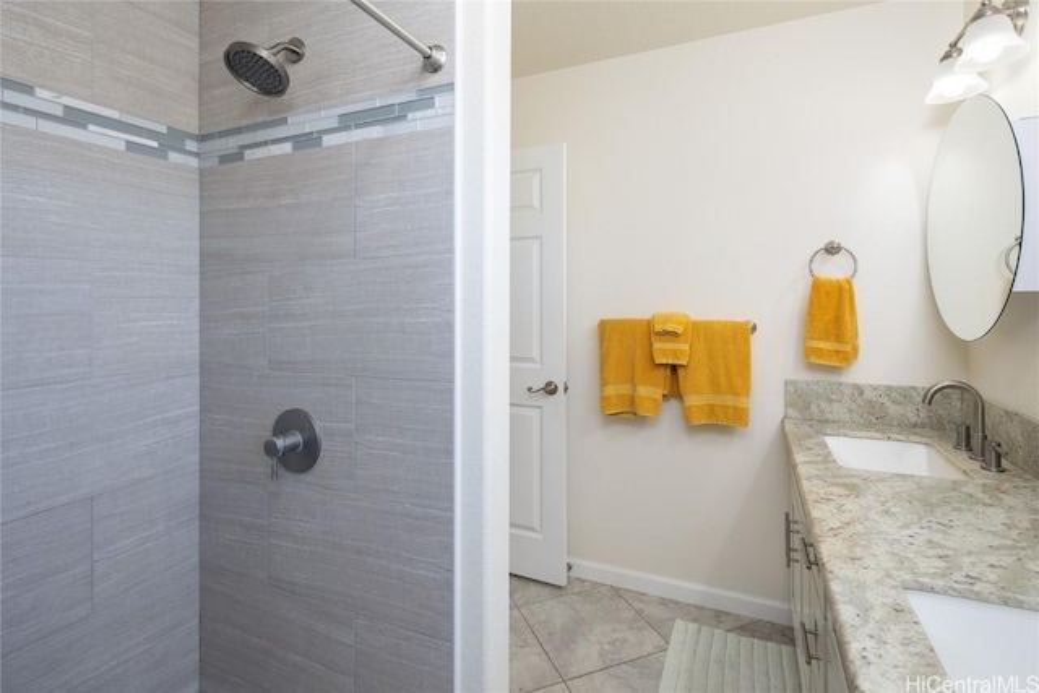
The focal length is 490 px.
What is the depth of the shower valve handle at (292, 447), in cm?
115.7
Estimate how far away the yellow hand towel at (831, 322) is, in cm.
192.4
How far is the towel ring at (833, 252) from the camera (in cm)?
196.5
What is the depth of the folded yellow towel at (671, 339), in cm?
213.3
